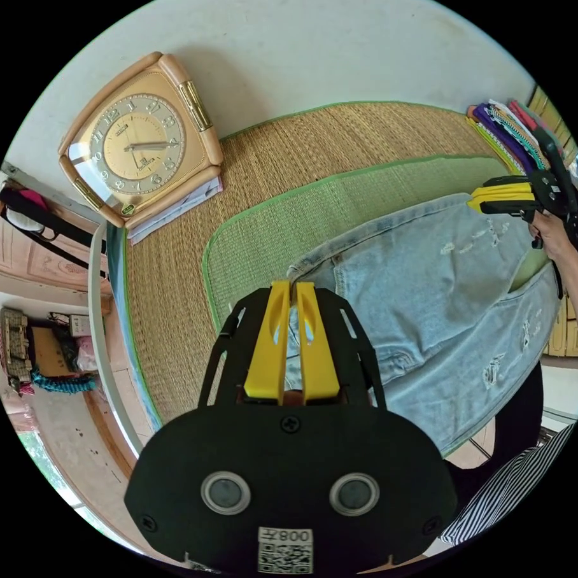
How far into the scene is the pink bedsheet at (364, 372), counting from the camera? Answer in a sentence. I can't tell, because I don't see any pink bedsheet.
